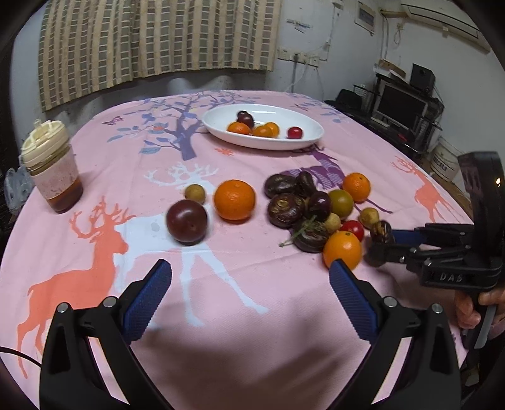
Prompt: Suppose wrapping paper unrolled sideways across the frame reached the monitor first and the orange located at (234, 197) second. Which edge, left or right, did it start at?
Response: Right

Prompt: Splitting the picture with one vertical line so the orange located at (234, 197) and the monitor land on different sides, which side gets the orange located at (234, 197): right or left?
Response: Left

